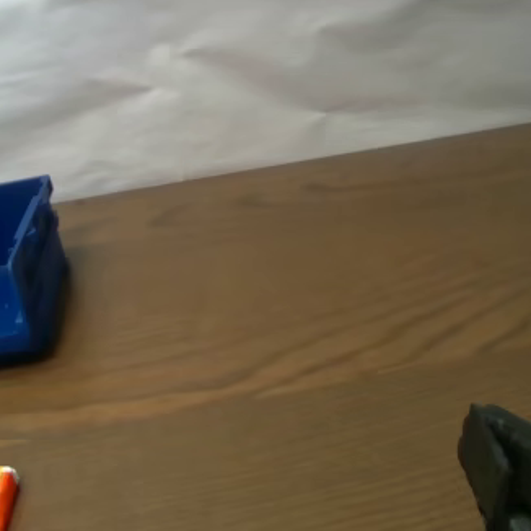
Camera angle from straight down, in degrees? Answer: roughly 57°
